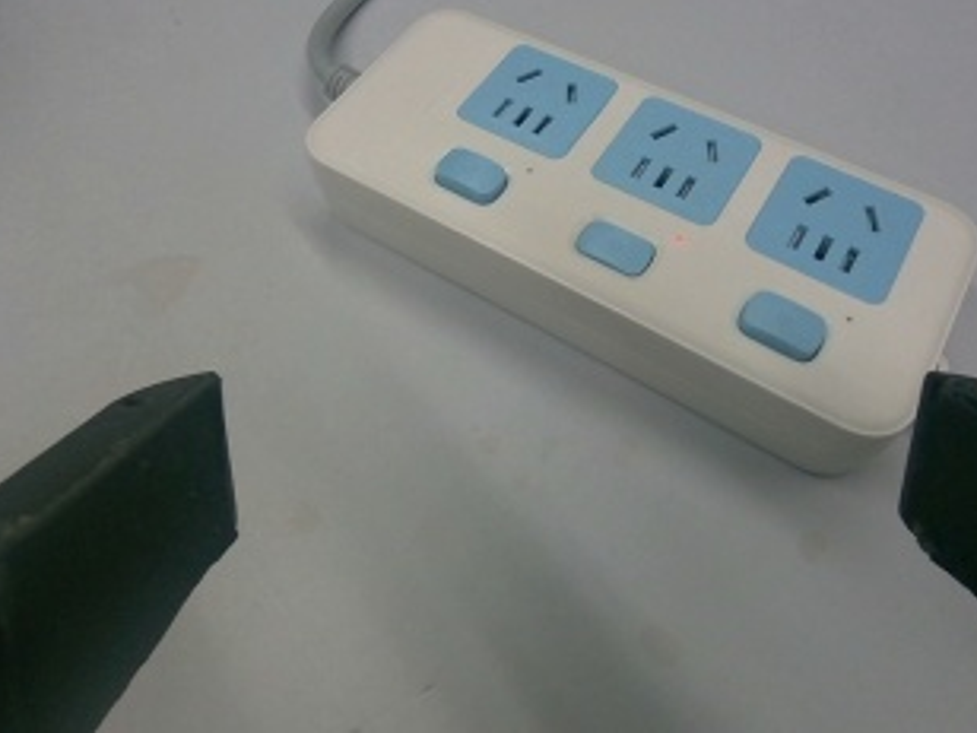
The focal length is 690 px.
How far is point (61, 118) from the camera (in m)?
0.236
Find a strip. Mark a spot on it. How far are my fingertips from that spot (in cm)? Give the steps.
Where the fingertips would meet: at (557, 391), depth ≈ 11.2 cm
Strip: at (642, 223), depth ≈ 16.8 cm
Ahead = object depth - fingertip depth = 16.8 - 11.2 = 5.6 cm
Right of the fingertips ≈ 2.5 cm
Down from the fingertips ≈ -3.8 cm
Distance = √(ahead² + right² + down²) = √(5.6² + 2.5² + (-3.8)²) = 7.2 cm
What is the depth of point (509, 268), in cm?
16.9
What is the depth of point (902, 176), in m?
0.209
